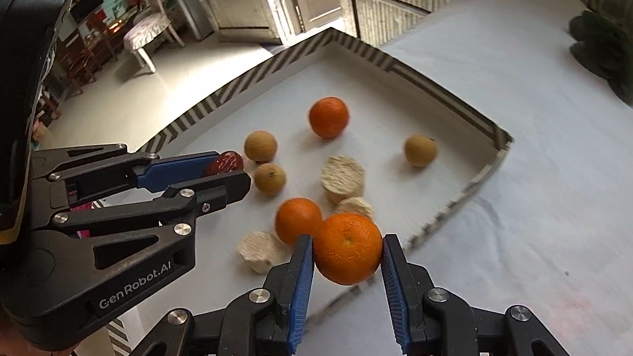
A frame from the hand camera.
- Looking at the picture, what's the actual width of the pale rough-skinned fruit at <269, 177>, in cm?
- About 2.4 cm, judging by the image.
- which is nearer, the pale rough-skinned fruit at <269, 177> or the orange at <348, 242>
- Pretty sure it's the orange.
